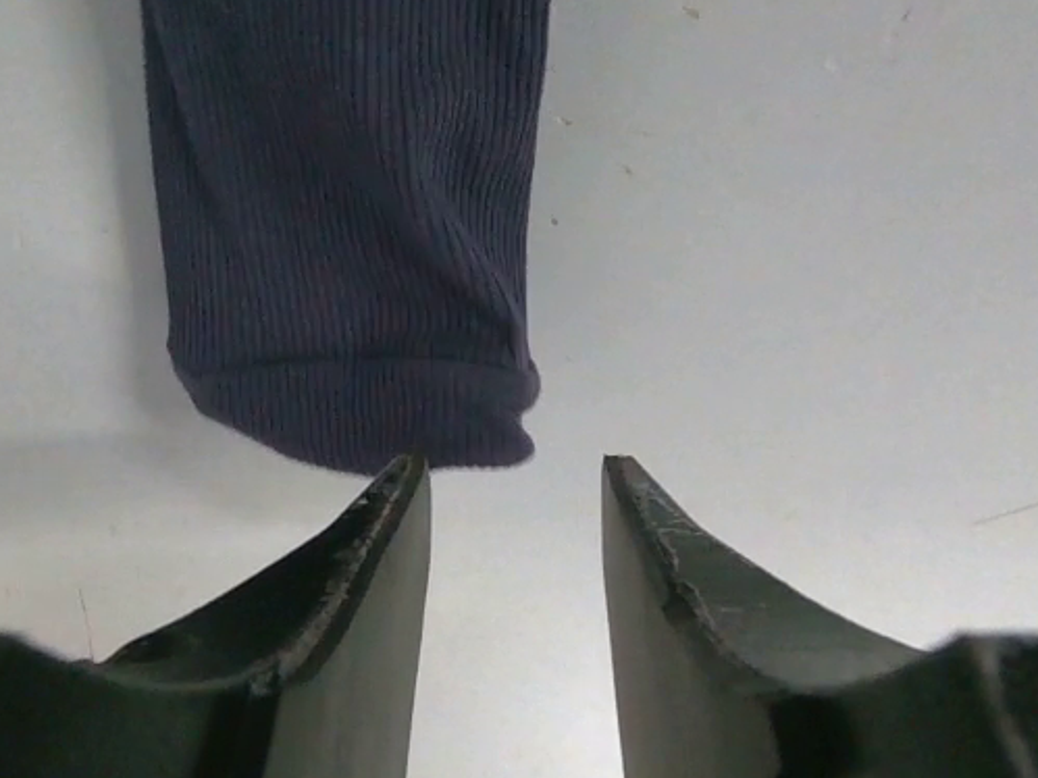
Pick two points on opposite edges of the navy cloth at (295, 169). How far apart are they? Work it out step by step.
Actual size ~ 7.9 cm
Edge pixels: (154, 169), (531, 169)
Size in the image = 531 - 154 = 377 px
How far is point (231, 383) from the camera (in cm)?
19.7
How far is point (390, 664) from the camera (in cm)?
10.5
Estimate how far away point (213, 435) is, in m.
0.221
